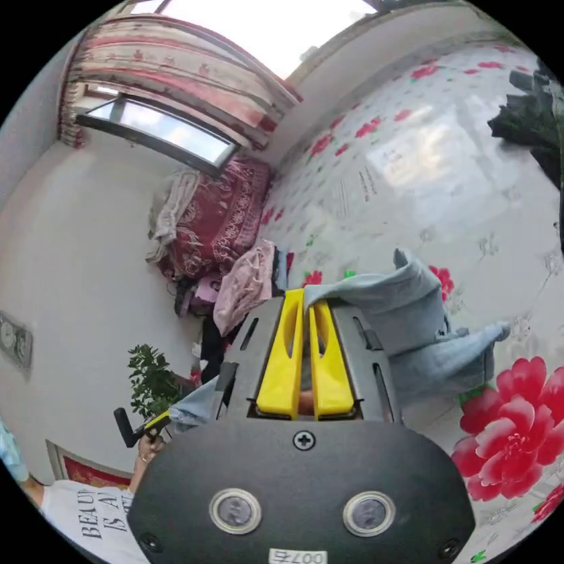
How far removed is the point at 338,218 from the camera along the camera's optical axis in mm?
651

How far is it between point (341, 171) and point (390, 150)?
26.2cm

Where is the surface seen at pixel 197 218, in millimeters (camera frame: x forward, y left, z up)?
(1273, 613, 468)

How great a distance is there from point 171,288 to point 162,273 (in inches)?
6.31

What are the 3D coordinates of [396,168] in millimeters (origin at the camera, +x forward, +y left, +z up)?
(490, -366, 381)

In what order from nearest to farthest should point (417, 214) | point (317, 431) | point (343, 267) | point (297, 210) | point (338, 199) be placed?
point (317, 431)
point (417, 214)
point (343, 267)
point (338, 199)
point (297, 210)

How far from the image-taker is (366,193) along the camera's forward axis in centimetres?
57.5

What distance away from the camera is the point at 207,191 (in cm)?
134.9

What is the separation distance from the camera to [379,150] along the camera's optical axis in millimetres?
592

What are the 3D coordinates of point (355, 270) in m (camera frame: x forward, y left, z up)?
(0.497, -0.202, 0.033)

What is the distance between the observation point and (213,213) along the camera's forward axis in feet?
4.379

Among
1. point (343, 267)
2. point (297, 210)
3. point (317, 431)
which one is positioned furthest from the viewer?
point (297, 210)

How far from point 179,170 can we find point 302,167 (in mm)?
1004

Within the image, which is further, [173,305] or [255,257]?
[173,305]

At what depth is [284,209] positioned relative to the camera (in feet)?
3.716

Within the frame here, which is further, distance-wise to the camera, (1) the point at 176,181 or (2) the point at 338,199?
(1) the point at 176,181

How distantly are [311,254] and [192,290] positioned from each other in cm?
101.3

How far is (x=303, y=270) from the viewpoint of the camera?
2.322 feet

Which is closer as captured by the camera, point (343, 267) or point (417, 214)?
point (417, 214)

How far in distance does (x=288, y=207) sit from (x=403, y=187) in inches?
29.23

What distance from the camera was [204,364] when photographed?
1172 mm

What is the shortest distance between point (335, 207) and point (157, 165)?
6.381 ft

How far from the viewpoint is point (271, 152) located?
5.030ft
